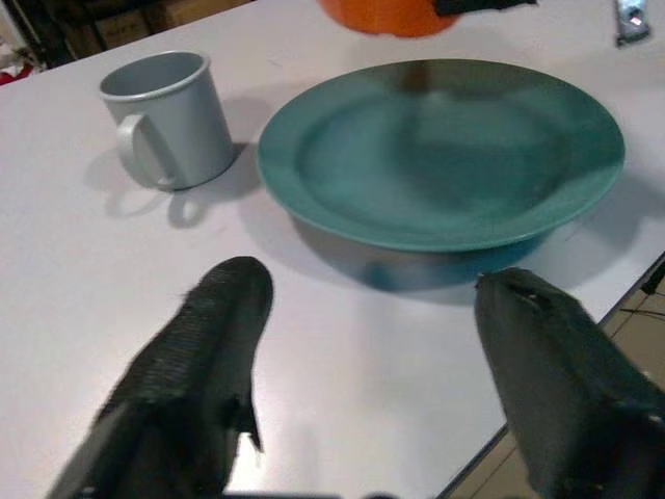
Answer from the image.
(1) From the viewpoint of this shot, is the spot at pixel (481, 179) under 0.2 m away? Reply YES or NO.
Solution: NO
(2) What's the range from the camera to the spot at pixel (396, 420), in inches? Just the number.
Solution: 7.1
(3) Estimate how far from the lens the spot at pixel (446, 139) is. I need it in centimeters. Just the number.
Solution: 30.3
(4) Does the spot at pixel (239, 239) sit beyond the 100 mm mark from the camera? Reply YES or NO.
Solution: YES
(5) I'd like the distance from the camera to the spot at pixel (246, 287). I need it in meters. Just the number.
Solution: 0.084
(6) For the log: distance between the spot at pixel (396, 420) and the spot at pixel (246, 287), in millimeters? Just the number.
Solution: 124
